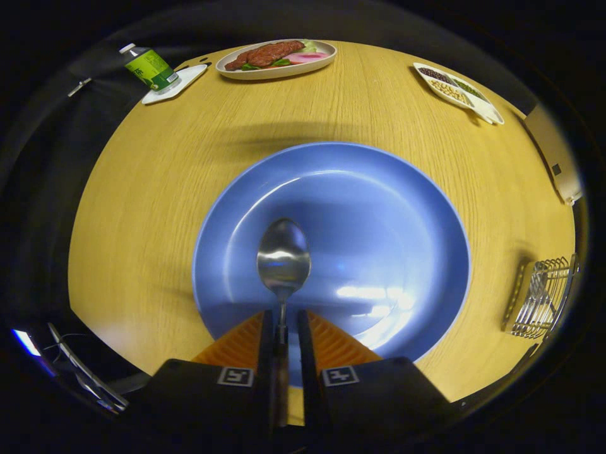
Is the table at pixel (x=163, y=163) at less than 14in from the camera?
yep

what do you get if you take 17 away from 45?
45 minus 17 is 28.

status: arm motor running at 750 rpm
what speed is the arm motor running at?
750 rpm

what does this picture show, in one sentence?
it's a wrist camera view of a gripper with a spoon above a blue dish on a wooden table, with some food and other items around it.

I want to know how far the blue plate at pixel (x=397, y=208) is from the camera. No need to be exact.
~6in

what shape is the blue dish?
round

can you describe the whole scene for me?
a gripper is holding a metal spoon over a big blue dish on a light wooden table. around the edge there's a plate of what looks like meat with garnish, a bottle with a green label, a white divided dish of food and a small wire rack. the surroundings are dark.

